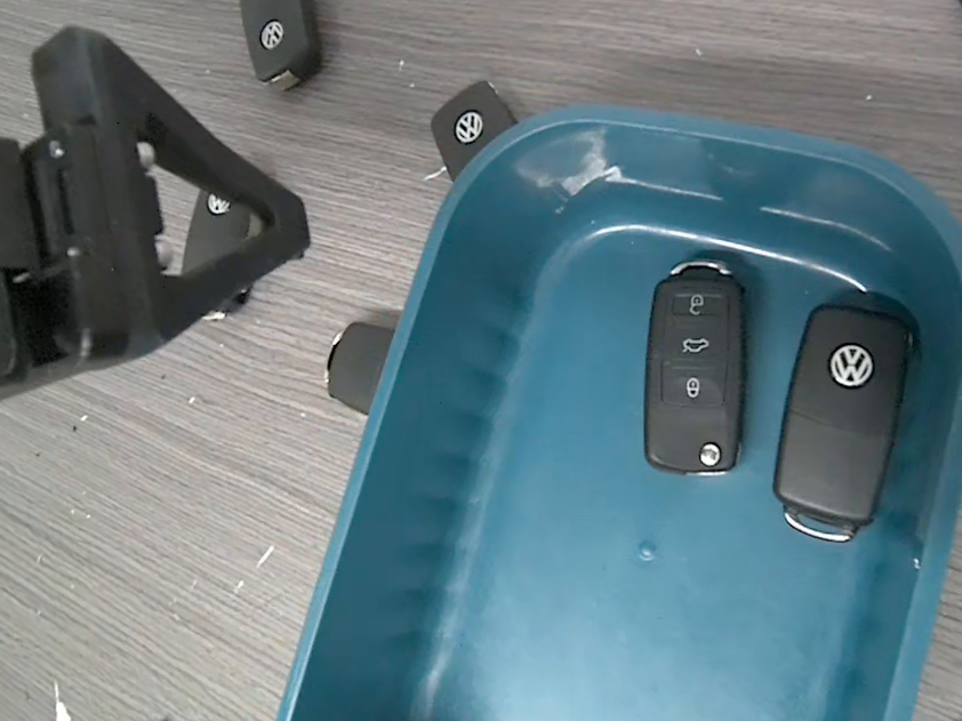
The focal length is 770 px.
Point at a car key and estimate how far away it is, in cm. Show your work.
Position in the image: (847, 383)
Endpoints: (785, 413), (893, 434)
Size in pixels = √((893 - 785)² + (434 - 413)²) = 110 px
True size ≈ 3.2 cm
Depth = focal length × true size / size in pixels = 770 × 3.2 / 110 = 22.4 cm
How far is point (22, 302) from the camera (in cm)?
16.1
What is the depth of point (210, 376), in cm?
36.7
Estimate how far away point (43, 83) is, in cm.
16.9
